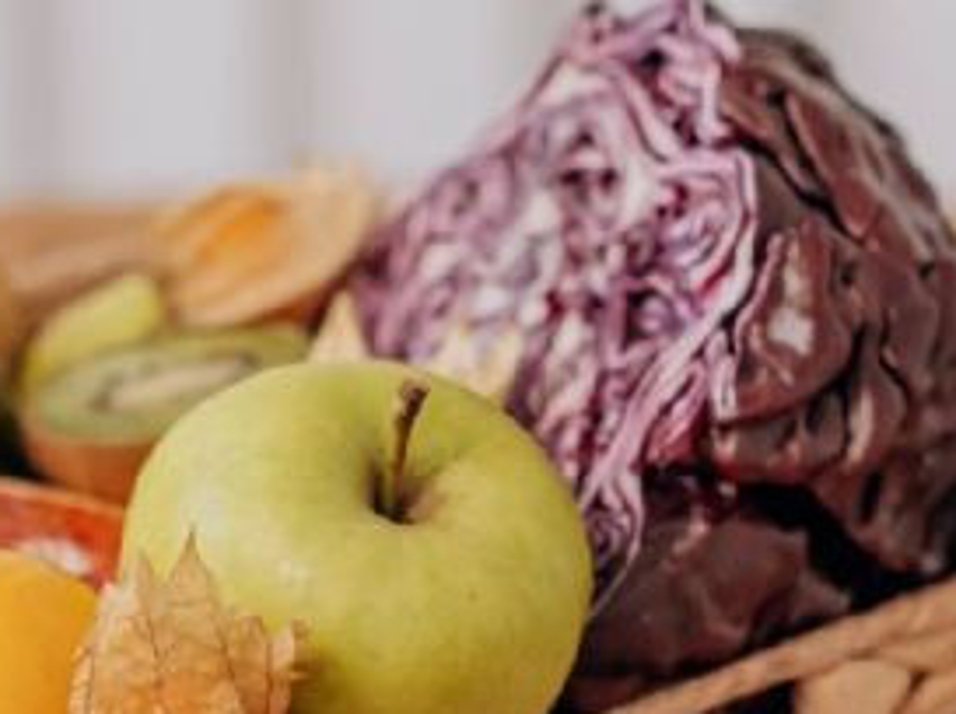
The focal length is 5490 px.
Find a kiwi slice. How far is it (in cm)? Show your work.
Location: (138, 400)
Opposite edges: (33, 456), (295, 327)
Span in the image = sqrt((295 - 33)^2 + (456 - 327)^2) = 292 px
True span: about 5.8 cm
Distance from the camera = focal length * true span / span in the image = 5490 * 5.8 / 292 = 109.0 cm
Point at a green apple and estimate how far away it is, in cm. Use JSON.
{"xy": [379, 561], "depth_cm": 92.3}
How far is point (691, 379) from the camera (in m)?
1.02
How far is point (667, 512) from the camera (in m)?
1.01
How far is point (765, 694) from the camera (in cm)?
101.5
